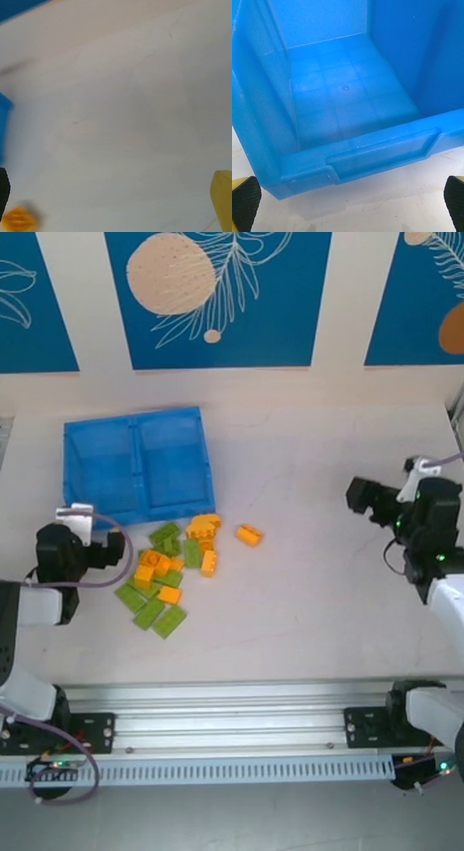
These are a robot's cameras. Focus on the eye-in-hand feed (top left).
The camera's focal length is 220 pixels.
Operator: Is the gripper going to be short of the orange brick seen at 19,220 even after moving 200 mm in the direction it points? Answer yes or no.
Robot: no
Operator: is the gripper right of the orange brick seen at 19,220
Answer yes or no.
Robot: yes
